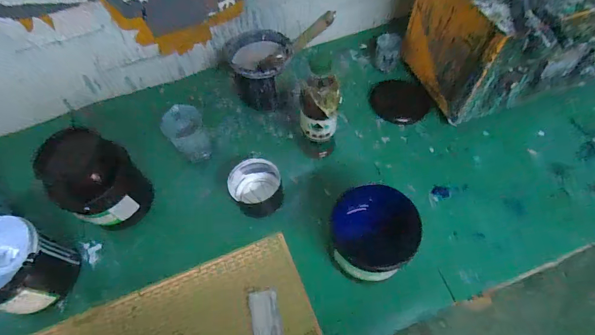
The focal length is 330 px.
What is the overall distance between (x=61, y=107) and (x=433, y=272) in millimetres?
840

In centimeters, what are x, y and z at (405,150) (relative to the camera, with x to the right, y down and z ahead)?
(21.4, -3.4, 65.4)

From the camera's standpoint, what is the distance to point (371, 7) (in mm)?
825

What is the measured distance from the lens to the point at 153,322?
0.51m

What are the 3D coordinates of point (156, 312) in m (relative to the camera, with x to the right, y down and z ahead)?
(-0.220, 0.226, 0.513)

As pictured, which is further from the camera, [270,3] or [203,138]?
[270,3]

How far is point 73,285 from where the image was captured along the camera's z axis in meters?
0.54

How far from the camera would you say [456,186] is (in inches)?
23.76

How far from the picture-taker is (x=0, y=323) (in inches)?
20.18

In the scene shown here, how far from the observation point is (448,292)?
511mm

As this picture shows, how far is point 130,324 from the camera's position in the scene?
0.51 metres

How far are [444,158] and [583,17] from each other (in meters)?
0.30

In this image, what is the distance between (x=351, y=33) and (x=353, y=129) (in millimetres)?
330

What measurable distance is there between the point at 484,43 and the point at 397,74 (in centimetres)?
23.3

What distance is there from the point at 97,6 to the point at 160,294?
53.0 centimetres

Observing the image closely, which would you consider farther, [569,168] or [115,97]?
[115,97]

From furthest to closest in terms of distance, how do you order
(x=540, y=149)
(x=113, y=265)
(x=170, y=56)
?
1. (x=170, y=56)
2. (x=540, y=149)
3. (x=113, y=265)

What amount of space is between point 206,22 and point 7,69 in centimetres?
39.8

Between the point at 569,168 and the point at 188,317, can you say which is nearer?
the point at 188,317

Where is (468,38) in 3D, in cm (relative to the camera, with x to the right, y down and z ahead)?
(29.1, -22.0, 56.2)

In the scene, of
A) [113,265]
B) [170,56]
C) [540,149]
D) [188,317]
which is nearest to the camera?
[188,317]

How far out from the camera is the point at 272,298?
0.51 metres

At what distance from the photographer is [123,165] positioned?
530mm
